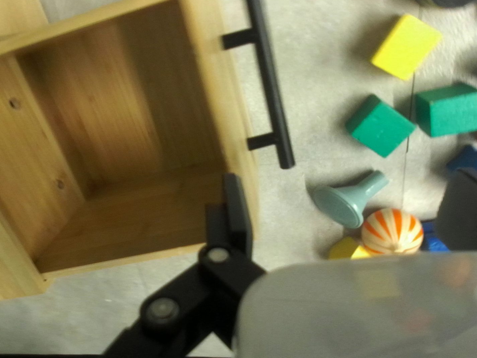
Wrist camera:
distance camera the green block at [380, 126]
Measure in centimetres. Approximately 31 centimetres
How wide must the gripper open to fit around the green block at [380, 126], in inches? Approximately 2 inches
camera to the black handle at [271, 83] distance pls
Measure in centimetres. Approximately 25 centimetres
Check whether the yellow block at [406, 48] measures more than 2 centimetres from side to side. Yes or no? Yes
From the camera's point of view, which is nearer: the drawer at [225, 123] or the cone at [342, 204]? The drawer
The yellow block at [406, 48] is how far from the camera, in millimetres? Approximately 270 millimetres
